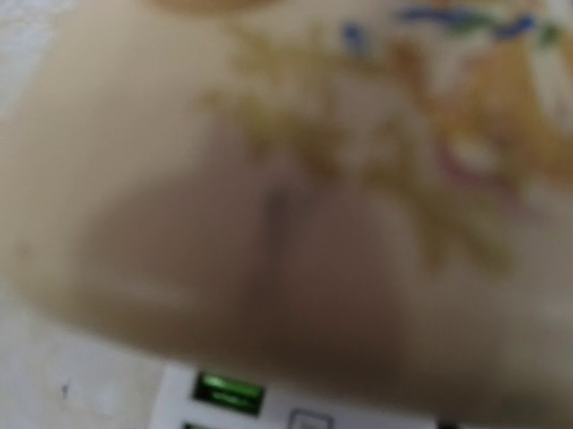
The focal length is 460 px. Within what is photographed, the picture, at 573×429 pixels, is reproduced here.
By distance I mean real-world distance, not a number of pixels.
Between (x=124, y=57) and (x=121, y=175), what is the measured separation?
1.75 inches

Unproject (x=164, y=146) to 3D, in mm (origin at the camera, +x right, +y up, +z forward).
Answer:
(-37, 21, 139)

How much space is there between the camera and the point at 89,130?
14.1 cm

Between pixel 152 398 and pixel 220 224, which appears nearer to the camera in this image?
pixel 152 398

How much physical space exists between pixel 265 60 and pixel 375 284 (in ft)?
0.277

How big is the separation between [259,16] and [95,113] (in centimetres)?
6.8

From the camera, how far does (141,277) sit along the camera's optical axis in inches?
4.79

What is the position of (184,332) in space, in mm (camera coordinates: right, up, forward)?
(-25, -30, 114)

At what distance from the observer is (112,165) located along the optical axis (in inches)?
5.38

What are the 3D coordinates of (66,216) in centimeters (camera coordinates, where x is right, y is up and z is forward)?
(-6.5, -0.1, 13.0)

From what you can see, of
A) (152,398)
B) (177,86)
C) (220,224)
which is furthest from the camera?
(177,86)

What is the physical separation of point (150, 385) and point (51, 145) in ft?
0.275

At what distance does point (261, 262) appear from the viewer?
4.75 inches

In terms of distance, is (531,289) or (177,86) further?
(177,86)

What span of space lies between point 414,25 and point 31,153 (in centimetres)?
14.1

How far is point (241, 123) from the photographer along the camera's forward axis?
14.0 centimetres

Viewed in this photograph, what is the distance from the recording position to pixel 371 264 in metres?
0.118

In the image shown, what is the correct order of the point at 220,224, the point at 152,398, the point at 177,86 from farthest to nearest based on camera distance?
the point at 177,86 → the point at 220,224 → the point at 152,398

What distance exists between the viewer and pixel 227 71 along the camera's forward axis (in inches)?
5.87

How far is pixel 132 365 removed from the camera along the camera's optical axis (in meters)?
0.110

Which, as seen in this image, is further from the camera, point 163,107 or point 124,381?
point 163,107

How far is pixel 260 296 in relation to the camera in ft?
0.382

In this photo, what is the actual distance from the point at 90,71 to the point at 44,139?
0.029 metres
